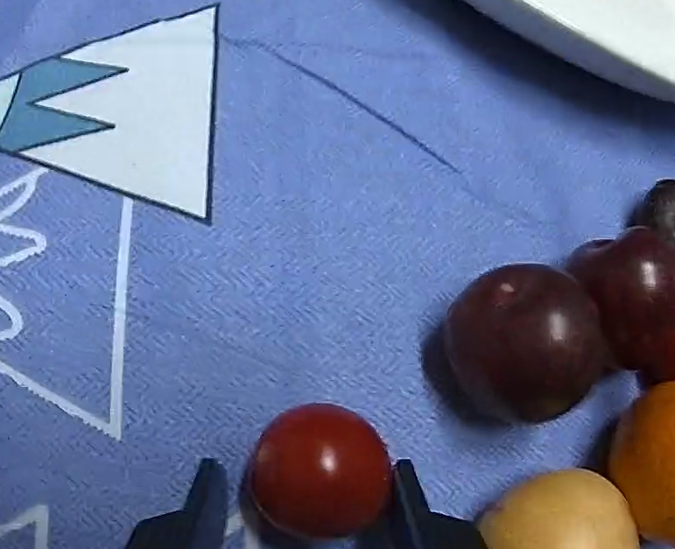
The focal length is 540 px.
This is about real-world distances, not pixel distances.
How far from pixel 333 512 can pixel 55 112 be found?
0.143 m

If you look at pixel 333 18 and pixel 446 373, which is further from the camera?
pixel 333 18

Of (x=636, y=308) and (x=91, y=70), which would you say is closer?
(x=636, y=308)

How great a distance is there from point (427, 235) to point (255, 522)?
9.1 centimetres

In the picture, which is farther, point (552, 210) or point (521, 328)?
point (552, 210)

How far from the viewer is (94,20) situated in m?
0.167

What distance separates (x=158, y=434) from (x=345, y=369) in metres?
0.049

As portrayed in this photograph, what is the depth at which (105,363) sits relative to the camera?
0.125 meters

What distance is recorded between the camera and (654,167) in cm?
18.6

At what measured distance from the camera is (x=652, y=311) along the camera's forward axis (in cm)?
12.3

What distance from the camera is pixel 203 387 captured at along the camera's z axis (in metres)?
0.127

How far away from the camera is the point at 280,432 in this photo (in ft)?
0.350

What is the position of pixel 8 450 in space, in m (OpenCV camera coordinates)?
(-0.082, 0.042, 0.111)

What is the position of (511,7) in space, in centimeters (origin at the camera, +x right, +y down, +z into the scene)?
(5.9, -9.1, 15.9)

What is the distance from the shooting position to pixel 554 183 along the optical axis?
0.559ft

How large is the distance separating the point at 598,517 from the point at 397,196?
10.3 centimetres

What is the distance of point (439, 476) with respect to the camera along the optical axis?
0.421 feet
